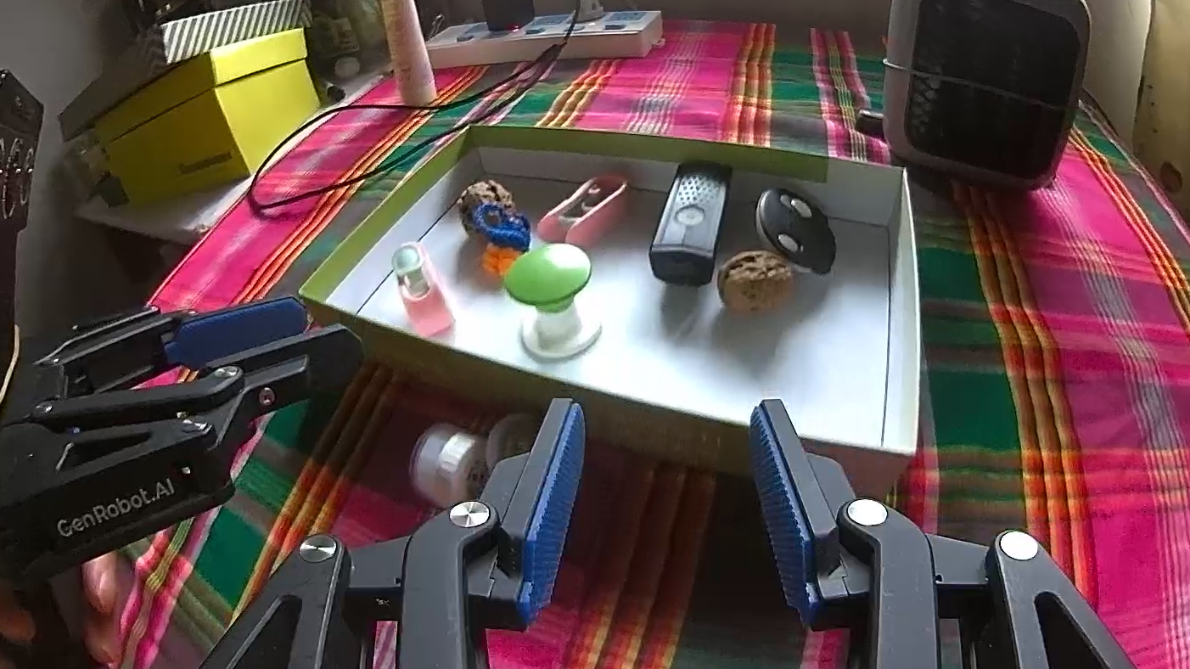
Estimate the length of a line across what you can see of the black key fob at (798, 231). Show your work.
Physical size ≈ 4.2 cm
Edges: (758, 203), (835, 257)
Apparent size = √((835 - 758)² + (257 - 203)²) = 94 px
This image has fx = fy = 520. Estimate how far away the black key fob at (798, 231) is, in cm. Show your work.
Depth = focal length · physical size / apparent size = 520 · 4.2 / 94 = 23.2 cm
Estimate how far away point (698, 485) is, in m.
0.162
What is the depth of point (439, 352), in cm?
16.6
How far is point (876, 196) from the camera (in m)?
0.234
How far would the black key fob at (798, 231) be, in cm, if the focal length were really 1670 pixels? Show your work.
Depth = focal length · physical size / apparent size = 1670 · 4.2 / 94 = 74.6 cm
